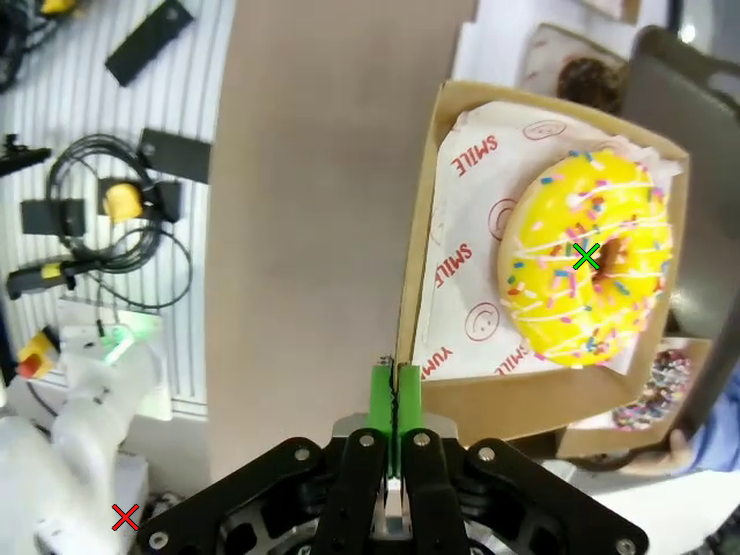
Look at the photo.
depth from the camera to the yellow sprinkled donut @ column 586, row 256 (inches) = 5
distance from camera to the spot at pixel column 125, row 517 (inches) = 61
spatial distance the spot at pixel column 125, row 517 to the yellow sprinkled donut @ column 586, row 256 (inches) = 87
